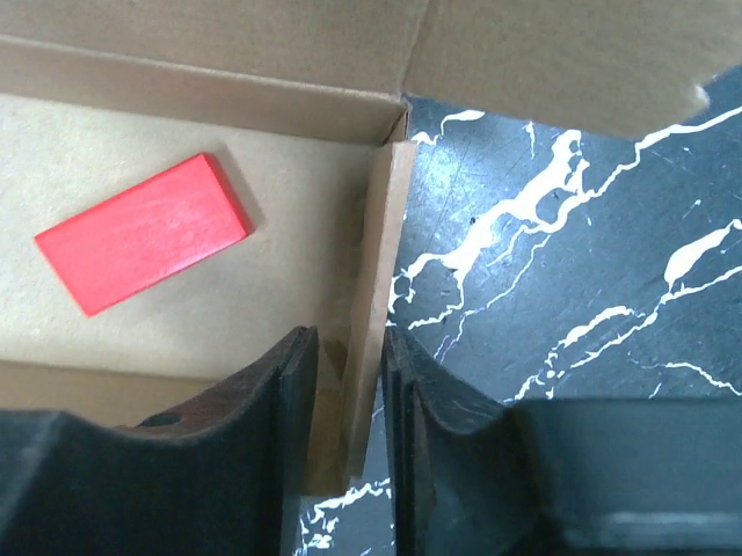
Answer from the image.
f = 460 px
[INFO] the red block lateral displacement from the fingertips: Left by 55 mm.
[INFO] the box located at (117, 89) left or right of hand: Left.
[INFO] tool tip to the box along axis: 35 mm.
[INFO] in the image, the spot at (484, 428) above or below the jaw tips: Below.
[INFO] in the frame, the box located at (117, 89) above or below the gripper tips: Above.
